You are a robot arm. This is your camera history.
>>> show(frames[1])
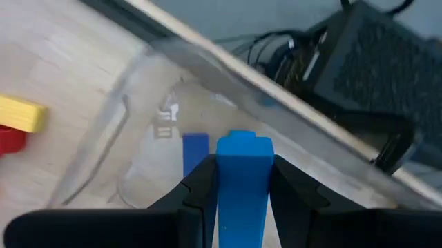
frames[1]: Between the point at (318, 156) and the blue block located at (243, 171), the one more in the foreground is the blue block located at (243, 171).
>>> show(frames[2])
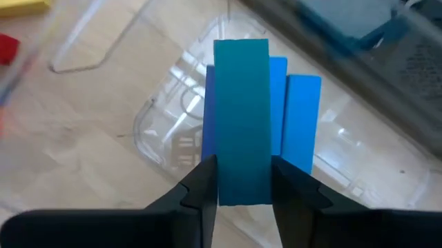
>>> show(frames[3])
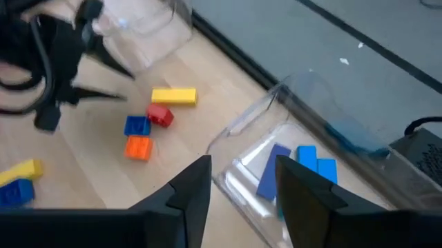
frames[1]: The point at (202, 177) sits 0.079 m from the camera.
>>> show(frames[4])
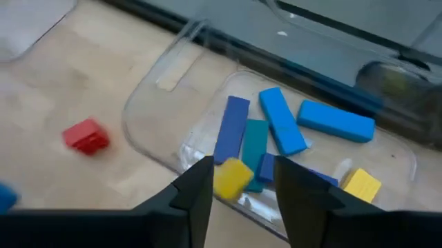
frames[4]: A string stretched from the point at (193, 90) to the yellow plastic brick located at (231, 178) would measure 0.158 m.
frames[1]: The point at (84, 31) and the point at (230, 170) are 0.201 m apart.
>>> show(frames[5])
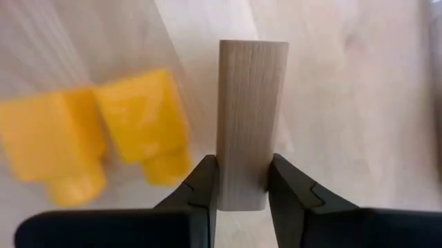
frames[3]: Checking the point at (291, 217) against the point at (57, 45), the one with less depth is the point at (291, 217).
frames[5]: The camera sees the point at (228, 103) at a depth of 0.082 m.
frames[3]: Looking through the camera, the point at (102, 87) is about 0.396 m away.
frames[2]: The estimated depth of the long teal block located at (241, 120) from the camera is 0.095 m.
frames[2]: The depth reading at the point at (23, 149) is 0.190 m.
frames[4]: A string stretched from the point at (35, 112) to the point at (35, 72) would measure 0.063 m.
